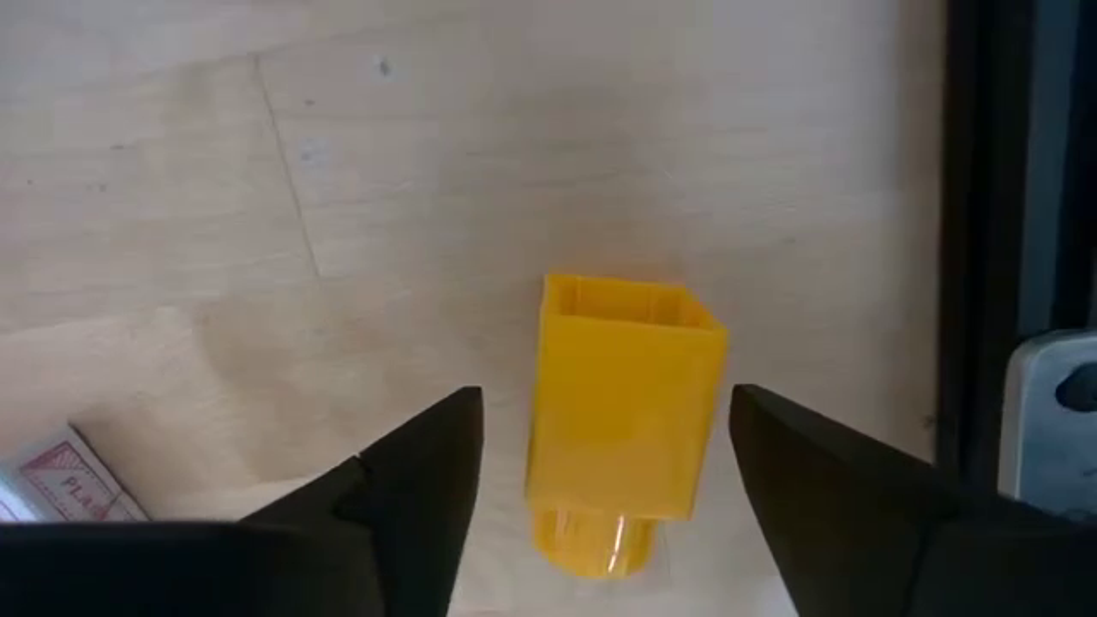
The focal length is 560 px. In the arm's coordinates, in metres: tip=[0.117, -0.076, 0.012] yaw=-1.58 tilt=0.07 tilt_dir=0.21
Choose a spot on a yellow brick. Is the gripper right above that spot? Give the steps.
Yellow brick: pixel (626, 420)
Where the gripper would land: (604, 405)
Offset right in the picture ≈ 0.002 m
Offset up in the picture ≈ 0.006 m (measured in the arm's xy plane; from this camera angle, the point appears below the landing spot)
Picture right, in the arm's axes = (cos(yaw), sin(yaw)) = (cos(-1.58), sin(-1.58)) = (-0.009, -1.000)
Picture up, in the arm's axes = (-sin(yaw), cos(yaw)) = (1.000, -0.009)
Move = offset right * picture right + offset up * picture up = 0.002 * (-0.009, -1.000) + 0.006 * (1.000, -0.009) = (0.006, -0.002) m
New position = tip + move = (0.117, -0.076) + (0.006, -0.002) = (0.123, -0.078) m
Distance to move = sqrt(0.006^2 + (-0.002)^2) = 0.006 m
Lined up (within 0.02 m)? 0.006 < 0.02, so yes
